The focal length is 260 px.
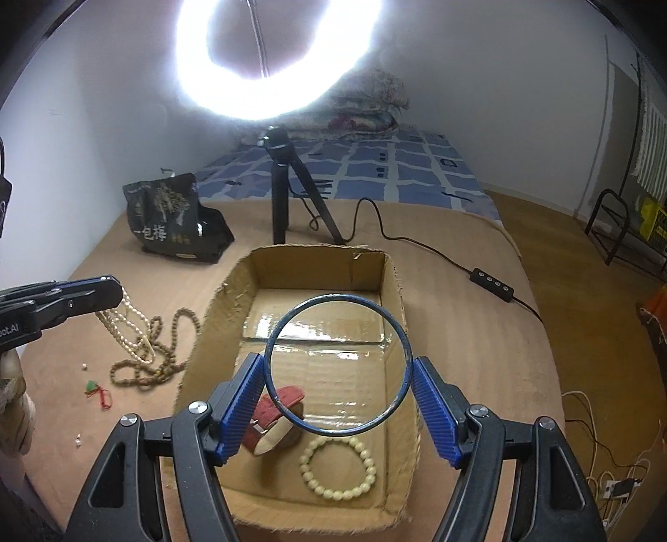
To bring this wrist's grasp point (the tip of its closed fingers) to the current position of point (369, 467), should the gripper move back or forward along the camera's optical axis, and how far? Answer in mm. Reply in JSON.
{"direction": "forward", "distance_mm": 39}

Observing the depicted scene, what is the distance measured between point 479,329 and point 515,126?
1.552 meters

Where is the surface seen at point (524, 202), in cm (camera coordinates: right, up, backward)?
(126.4, 58.4, -130.0)

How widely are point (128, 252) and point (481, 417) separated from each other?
0.643 meters

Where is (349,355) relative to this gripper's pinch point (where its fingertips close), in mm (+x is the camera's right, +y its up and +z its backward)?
(14, -30, -127)

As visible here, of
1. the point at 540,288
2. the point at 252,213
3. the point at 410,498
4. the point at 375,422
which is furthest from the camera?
the point at 540,288

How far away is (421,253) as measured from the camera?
1.234 feet

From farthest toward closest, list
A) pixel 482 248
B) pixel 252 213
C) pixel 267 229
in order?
pixel 252 213 → pixel 267 229 → pixel 482 248

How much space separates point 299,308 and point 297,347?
0.463 ft

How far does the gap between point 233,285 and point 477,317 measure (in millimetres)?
294

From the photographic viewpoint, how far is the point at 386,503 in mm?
146

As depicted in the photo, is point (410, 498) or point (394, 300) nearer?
point (410, 498)

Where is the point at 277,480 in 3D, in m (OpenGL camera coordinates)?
(-0.048, -0.158, -0.166)

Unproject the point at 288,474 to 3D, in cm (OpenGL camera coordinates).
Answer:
(-3.9, -15.3, -17.1)

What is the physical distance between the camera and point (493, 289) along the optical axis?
12.27 inches

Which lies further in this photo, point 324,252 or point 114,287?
point 324,252

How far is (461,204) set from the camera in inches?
20.44

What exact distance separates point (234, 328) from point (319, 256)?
0.125m

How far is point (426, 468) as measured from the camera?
173 mm

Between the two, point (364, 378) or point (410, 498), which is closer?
point (410, 498)

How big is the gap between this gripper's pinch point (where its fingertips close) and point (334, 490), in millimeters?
127

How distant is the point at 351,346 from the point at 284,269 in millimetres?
121

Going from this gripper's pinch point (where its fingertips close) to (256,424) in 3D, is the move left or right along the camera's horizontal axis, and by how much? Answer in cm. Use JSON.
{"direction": "left", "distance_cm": 5.5}

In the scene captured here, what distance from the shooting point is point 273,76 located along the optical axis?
0.668ft

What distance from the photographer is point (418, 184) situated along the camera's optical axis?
0.603 metres

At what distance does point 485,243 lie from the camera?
0.397m

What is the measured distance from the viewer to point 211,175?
76.0 cm
